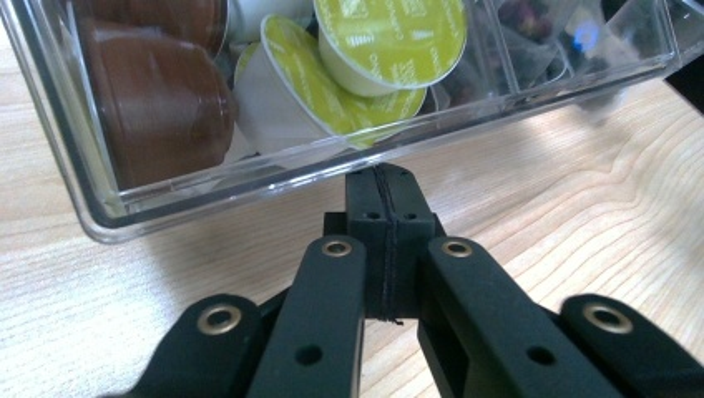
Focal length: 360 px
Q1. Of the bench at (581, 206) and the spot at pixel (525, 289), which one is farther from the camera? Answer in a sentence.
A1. Of the spot at pixel (525, 289) and the bench at (581, 206), the camera is farther from the bench at (581, 206).

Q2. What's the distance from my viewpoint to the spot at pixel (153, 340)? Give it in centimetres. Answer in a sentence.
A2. From where the picture was taken, the spot at pixel (153, 340) is about 13.2cm away.

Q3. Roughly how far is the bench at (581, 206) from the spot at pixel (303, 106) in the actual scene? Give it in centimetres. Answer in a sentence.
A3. Between the bench at (581, 206) and the spot at pixel (303, 106), the distance is 21.4cm.

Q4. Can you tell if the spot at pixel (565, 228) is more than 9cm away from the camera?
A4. Yes.

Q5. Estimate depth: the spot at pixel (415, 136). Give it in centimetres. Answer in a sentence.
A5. As far as I can tell, the spot at pixel (415, 136) is 11.5cm from the camera.

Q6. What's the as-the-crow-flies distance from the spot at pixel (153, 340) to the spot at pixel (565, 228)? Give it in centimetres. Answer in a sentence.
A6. The 3D distance between the spot at pixel (153, 340) and the spot at pixel (565, 228) comes to 22.6cm.

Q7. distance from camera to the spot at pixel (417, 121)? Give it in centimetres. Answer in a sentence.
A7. The spot at pixel (417, 121) appears at a camera distance of 12.1cm.

